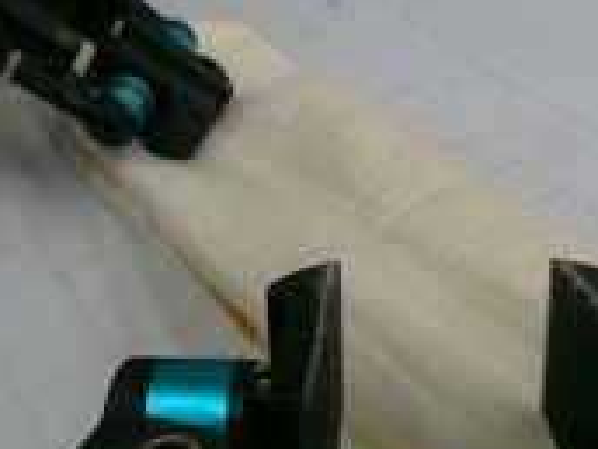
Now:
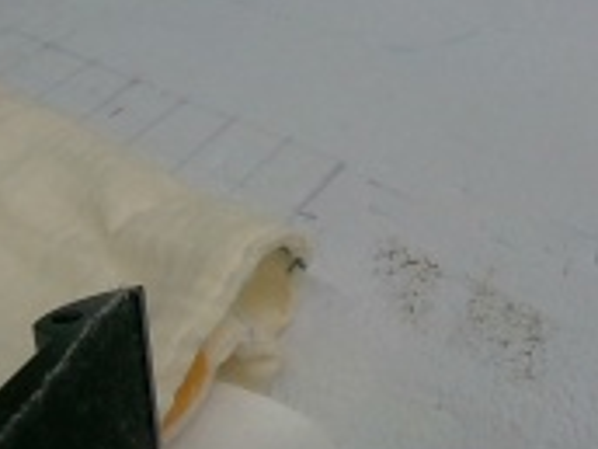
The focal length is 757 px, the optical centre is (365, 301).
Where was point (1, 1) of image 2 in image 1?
[552, 153]
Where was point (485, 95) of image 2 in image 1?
out of view
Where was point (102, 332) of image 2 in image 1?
on the gripper
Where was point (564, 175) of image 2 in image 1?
out of view
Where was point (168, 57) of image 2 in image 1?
out of view
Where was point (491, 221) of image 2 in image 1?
out of view
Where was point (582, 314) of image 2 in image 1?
out of view
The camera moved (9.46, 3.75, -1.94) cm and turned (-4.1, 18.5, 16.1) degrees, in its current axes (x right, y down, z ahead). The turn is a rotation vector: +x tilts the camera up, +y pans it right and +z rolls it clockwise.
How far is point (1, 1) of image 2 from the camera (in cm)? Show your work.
Match in image 1: (552, 153)
Lens distortion: small
Corrected for the turn = (552, 153) rotated by (4.1, -18.5, -16.1) degrees = (252, 87)
Shift in x = 252 − 1 = 251 px
Pixels from centre = 252 − 365 = -113 px
Depth = (focal length × move right − pixels from centre × move ahead) / shift = (757 × 9.46 − (-113) × (-1.94)) / 251 = (7161.22 − 219.22) / 251 = 6942 / 251 = 27.7 cm
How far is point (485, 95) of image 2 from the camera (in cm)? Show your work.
Match in image 1: out of view, so can't triangulate
Estimated depth ≈ 24.6 cm
